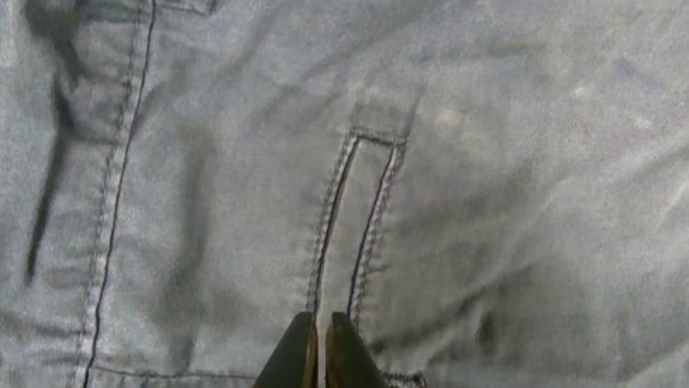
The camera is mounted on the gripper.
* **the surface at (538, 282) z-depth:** 0.16 metres
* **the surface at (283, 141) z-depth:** 0.14 metres
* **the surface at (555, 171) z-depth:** 0.16 metres
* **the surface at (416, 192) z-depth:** 0.15 metres
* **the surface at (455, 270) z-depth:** 0.16 metres
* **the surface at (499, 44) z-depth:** 0.15 metres
